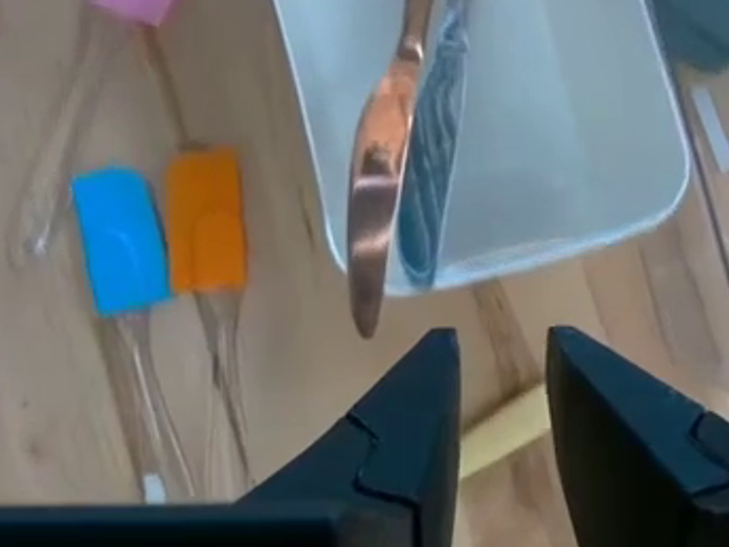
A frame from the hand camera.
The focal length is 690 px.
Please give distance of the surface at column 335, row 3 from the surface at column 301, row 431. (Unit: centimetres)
19.6 centimeters
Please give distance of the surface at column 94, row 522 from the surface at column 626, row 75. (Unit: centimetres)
27.8 centimeters
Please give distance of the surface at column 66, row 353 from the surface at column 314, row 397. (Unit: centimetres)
10.6 centimeters
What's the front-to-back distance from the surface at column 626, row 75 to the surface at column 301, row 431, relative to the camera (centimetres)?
4.7 centimeters
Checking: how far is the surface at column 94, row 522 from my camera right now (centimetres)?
3.7 centimeters
